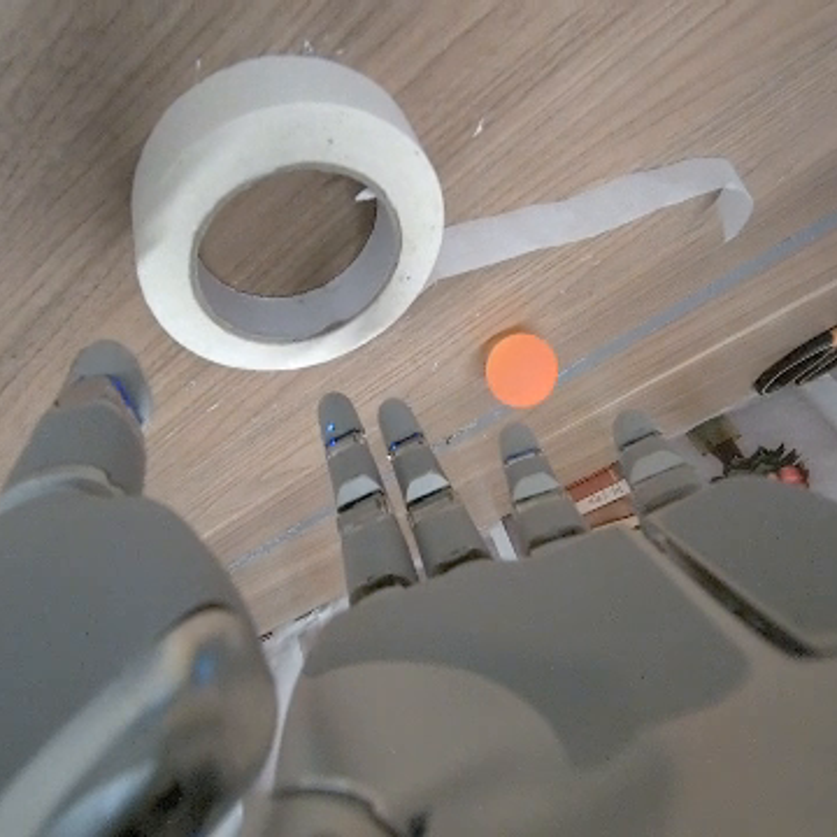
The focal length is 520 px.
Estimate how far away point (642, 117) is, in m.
0.217
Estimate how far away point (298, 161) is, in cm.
16.2
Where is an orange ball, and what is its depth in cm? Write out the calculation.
Location: (519, 359)
Edges: (487, 369), (556, 369)
Span in pixels = 556 - 487 = 69 px
Physical span ≈ 4.1 cm
Distance from the camera = focal length * physical span / span in pixels = 520 * 4.1 / 69 = 30.9 cm
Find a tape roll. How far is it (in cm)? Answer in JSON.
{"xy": [287, 115], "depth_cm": 15.1}
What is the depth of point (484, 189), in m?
0.224
